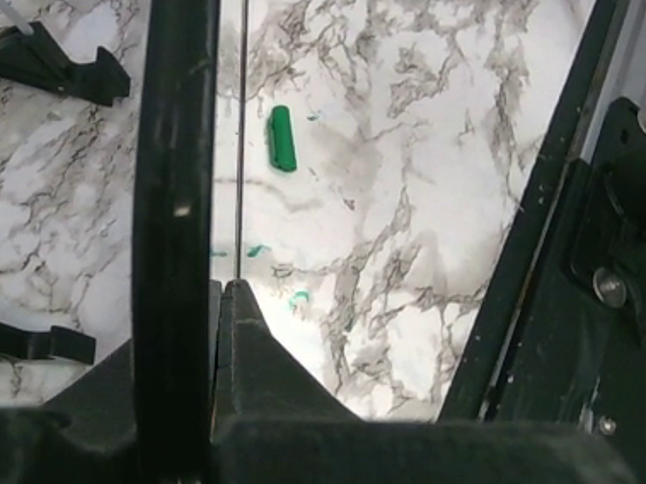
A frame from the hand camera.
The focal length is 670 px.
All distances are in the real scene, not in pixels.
Between point column 640, row 166 and point column 464, row 0, the distance is 184 mm.
By my estimate, point column 31, row 341 is 281 mm from the camera.
The distance from point column 362, row 58 to point column 31, row 341 is 297 mm.
In the comparison between point column 464, row 0 and point column 23, row 386, the closer to the camera is point column 23, row 386.
The distance between the lens and point column 53, row 126 is 339 mm.
The distance of point column 115, row 195 from point column 23, row 386 is about 108 mm.
Out of point column 115, row 195 and point column 640, row 166, the one further from the camera is point column 640, row 166.
Seen from the camera, point column 362, row 58 lies at a depth of 468 mm.
